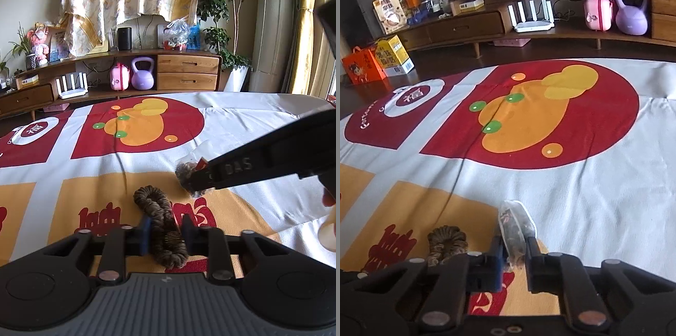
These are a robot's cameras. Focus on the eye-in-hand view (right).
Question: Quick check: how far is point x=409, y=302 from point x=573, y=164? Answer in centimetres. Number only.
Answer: 16.8

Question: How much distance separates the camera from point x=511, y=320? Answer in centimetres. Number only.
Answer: 5.9

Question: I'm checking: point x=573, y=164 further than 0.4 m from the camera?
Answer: No

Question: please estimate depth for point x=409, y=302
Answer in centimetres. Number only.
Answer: 7.0

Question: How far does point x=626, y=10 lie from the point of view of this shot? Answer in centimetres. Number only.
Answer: 103.3

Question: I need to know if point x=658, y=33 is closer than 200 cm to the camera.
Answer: Yes

